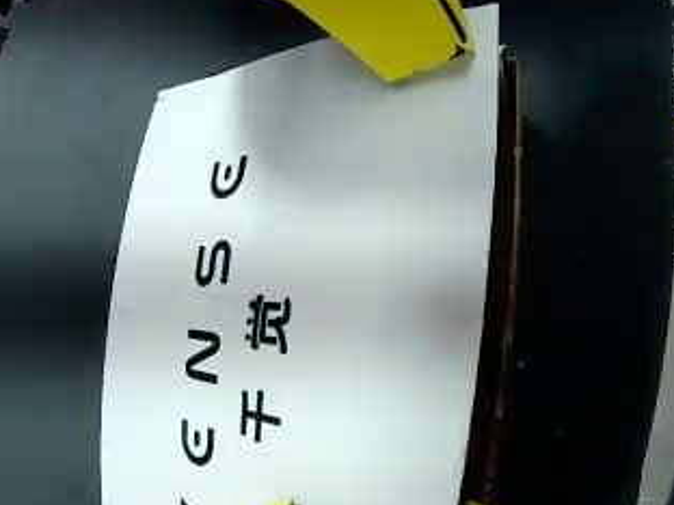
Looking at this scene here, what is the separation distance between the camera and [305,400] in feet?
0.330

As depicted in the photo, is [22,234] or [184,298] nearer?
[184,298]

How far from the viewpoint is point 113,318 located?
152 millimetres

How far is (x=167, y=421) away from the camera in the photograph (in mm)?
126

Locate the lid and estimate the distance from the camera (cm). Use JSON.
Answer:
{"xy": [314, 290], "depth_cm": 10.6}

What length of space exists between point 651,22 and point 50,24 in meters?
0.515

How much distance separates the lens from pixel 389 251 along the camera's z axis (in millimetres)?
97

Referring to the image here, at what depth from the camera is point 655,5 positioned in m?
0.142

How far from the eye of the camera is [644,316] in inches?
4.82

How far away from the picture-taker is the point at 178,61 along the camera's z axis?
239mm

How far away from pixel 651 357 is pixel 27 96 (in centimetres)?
49.7

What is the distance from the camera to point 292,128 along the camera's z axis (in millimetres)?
122

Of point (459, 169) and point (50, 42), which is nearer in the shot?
point (459, 169)

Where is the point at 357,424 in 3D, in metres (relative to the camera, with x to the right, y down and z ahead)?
(0.004, 0.036, 0.092)

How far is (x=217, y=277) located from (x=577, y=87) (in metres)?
0.142

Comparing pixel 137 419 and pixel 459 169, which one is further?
pixel 137 419

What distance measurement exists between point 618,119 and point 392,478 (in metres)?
0.144

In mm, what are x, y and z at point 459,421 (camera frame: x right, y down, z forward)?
(23, 32, 81)
